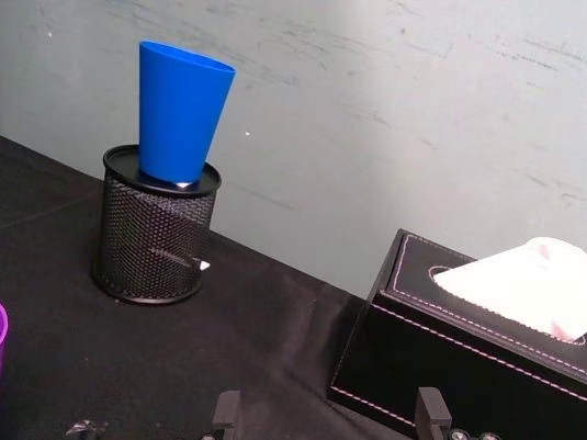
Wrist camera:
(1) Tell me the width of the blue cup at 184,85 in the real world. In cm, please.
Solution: Approximately 5.0 centimetres.
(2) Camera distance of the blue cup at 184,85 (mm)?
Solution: Approximately 263 millimetres.
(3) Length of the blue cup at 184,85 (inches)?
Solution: Approximately 3.6 inches.
